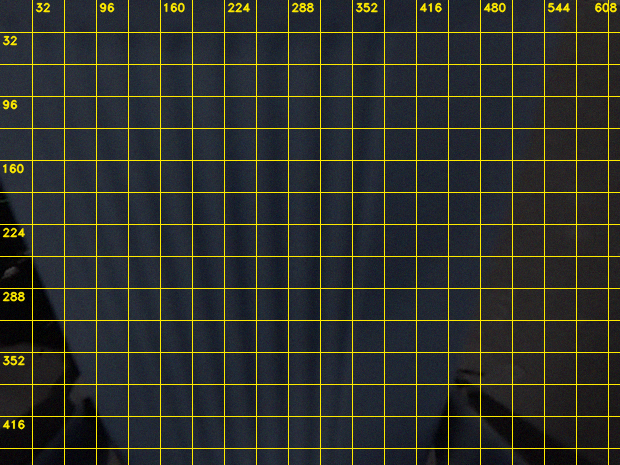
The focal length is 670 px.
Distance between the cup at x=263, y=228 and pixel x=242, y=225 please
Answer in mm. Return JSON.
{"value_mm": 2}
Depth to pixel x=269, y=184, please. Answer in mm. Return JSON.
{"value_mm": 60}
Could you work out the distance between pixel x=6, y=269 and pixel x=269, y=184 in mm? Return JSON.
{"value_mm": 328}
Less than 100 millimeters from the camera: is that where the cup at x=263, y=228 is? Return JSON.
{"value": true}
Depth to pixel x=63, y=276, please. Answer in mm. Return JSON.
{"value_mm": 74}
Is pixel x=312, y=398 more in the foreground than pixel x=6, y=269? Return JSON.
{"value": true}
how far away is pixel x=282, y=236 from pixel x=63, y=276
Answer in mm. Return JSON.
{"value_mm": 27}
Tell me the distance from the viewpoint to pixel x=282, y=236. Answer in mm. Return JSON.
{"value_mm": 64}
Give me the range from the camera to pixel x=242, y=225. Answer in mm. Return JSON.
{"value_mm": 63}
